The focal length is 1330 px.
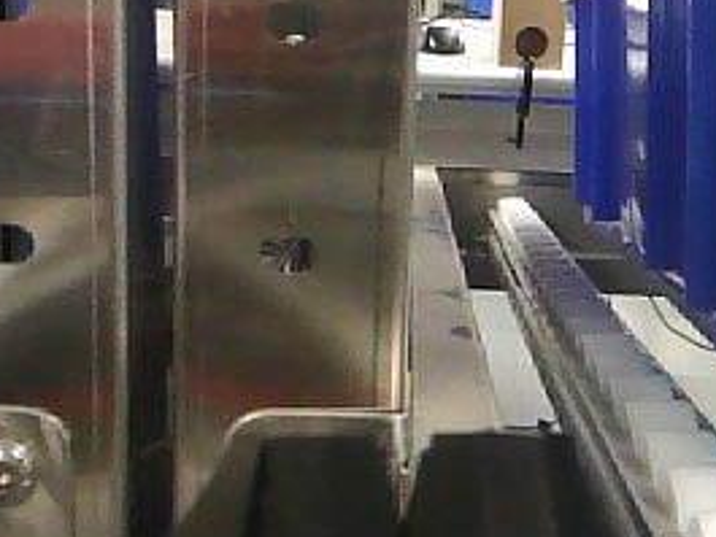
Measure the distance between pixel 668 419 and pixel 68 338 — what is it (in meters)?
0.200

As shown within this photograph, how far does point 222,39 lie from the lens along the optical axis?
0.852ft

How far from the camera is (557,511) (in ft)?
0.339

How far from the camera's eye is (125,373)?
0.914 feet

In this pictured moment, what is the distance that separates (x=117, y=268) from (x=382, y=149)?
59 mm

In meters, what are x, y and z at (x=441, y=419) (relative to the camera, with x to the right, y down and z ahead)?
(0.018, 0.032, 0.287)

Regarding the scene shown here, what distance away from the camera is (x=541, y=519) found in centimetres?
10.3

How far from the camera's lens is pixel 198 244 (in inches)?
10.82

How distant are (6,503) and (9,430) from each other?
0.016 metres

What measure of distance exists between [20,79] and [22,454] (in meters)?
0.079

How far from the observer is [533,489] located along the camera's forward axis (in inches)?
4.16

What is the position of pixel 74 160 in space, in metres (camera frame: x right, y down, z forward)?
(-0.057, -0.022, 0.267)

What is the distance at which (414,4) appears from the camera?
25.7 cm

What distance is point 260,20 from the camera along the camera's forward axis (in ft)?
0.848

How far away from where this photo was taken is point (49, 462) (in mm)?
285

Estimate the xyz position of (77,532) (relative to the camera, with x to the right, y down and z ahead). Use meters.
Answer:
(-0.059, 0.055, 0.289)
